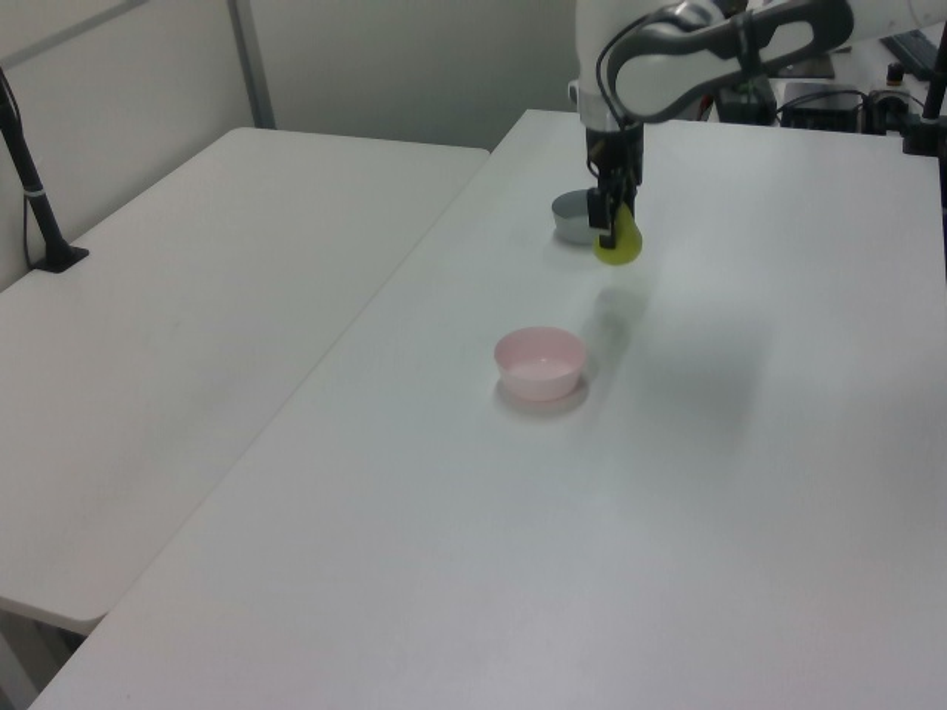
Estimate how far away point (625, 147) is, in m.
1.154
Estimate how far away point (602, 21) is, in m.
1.049
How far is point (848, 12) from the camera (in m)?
0.878
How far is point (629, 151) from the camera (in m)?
1.159
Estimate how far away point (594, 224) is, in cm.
120.5
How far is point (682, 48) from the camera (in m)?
0.948
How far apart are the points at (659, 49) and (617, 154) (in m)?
0.211
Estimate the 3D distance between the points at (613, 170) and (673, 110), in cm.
19.1
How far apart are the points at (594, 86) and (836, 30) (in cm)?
30.3
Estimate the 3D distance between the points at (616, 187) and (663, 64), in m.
0.255
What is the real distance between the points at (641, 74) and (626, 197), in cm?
31.5
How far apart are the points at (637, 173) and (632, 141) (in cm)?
11.6
